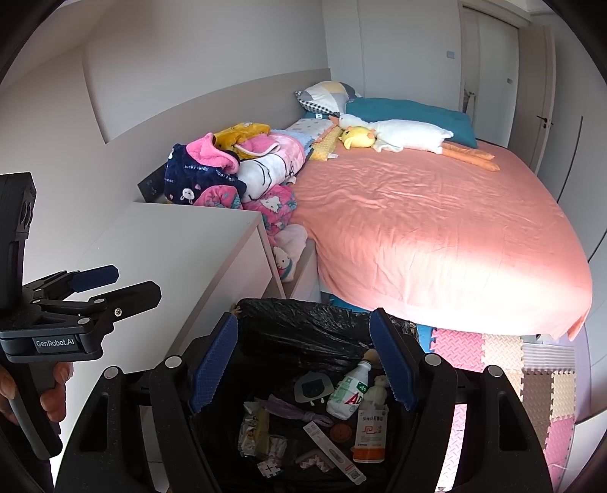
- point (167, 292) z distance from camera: 31.9 cm.
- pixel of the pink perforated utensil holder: Can't see any pink perforated utensil holder.
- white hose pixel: No white hose in view.
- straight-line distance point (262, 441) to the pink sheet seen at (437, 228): 85.2 cm.
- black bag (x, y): (304, 325)
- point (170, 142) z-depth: 65.9 cm.
